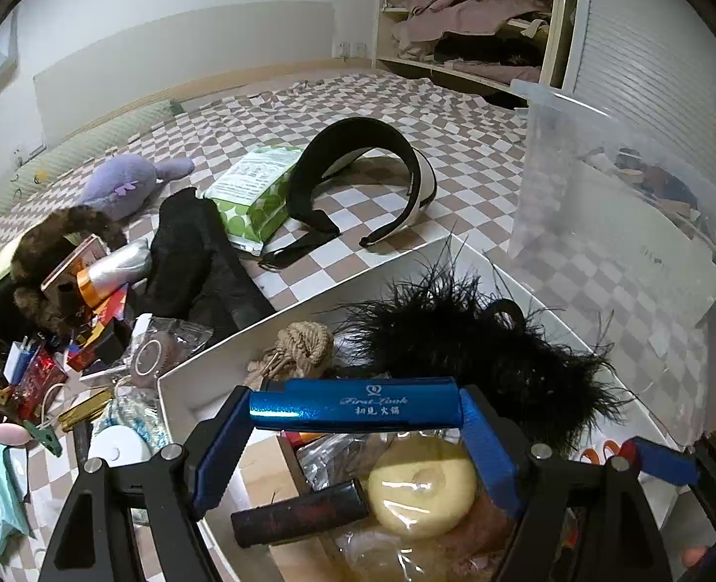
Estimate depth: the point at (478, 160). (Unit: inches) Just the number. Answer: 20.1
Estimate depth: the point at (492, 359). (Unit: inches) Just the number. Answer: 6.4
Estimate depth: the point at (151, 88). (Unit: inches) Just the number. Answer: 26.4
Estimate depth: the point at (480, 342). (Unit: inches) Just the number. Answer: 6.6
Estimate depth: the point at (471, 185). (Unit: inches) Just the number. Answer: 17.3
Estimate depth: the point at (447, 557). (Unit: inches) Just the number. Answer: 4.3
